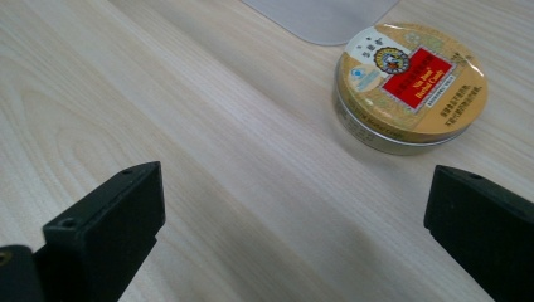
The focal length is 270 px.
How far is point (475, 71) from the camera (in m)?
0.133
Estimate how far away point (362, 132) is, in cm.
13.6
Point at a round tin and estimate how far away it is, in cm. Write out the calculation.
Location: (412, 84)
Endpoints: (336, 89), (486, 89)
Span in the image = 486 - 336 = 150 px
True span ≈ 7.0 cm
Distance = focal length * true span / span in the image = 270 * 7.0 / 150 = 12.6 cm
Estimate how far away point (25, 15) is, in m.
0.183
